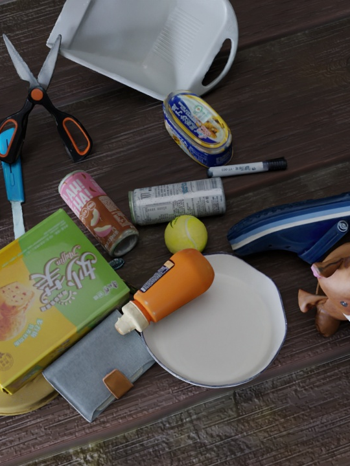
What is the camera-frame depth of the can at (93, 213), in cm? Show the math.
Edges: (65, 175), (130, 250)
Real span across the view: about 15.5 cm
Apparent span = sqrt((130 - 65)^2 + (250 - 175)^2) = 99 px
Focal length: about 590 px
Depth = focal length * real span / apparent span = 590 * 15.5 / 99 = 92.4 cm
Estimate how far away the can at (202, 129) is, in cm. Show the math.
Edges: (166, 97), (229, 161)
Real span across the view: about 14.9 cm
Apparent span = sqrt((229 - 166)^2 + (161 - 97)^2) = 90 px
Depth = focal length * real span / apparent span = 590 * 14.9 / 90 = 97.7 cm
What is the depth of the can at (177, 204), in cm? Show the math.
Edges: (130, 208), (224, 195)
Real span across the view: about 14.9 cm
Apparent span = sqrt((224 - 130)^2 + (208 - 195)^2) = 95 px
Depth = focal length * real span / apparent span = 590 * 14.9 / 95 = 92.5 cm
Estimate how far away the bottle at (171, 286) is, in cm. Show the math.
Edges: (115, 327), (212, 266)
Real span across the view: about 15.4 cm
Apparent span = sqrt((212 - 115)^2 + (327 - 266)^2) = 115 px
Depth = focal length * real span / apparent span = 590 * 15.4 / 115 = 79.0 cm
